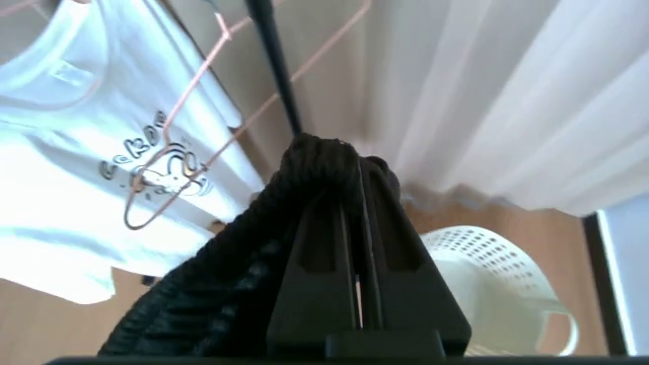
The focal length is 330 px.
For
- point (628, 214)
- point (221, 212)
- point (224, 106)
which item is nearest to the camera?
point (224, 106)

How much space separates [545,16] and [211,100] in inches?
24.14

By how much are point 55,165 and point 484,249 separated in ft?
3.724

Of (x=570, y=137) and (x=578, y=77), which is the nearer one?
(x=578, y=77)

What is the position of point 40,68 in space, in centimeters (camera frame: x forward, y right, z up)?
(41.2, -35.9, 14.4)

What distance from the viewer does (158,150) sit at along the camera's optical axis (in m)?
0.613

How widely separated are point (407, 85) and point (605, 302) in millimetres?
1123

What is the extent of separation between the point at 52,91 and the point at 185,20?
22.7 cm

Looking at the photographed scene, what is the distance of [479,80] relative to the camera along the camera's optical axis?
64.4 centimetres

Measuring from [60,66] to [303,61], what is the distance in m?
0.384

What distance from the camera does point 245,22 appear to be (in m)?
0.602

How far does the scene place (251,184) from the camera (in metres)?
1.065

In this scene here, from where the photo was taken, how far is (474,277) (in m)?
1.221

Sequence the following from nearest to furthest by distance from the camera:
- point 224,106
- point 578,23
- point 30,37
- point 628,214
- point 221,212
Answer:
1. point 30,37
2. point 578,23
3. point 224,106
4. point 221,212
5. point 628,214

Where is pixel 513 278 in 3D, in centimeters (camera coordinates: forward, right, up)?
(104.9, 60.1, -30.4)

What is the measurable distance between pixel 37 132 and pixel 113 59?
0.482ft

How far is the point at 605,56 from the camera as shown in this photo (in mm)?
552

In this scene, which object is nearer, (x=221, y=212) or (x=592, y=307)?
(x=221, y=212)

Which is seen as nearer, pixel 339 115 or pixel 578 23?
pixel 578 23

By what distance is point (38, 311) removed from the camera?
50.81 inches

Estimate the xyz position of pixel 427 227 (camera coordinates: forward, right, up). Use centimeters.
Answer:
(133.3, 41.3, -18.0)

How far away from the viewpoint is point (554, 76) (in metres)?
0.603

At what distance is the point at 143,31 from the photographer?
517 millimetres
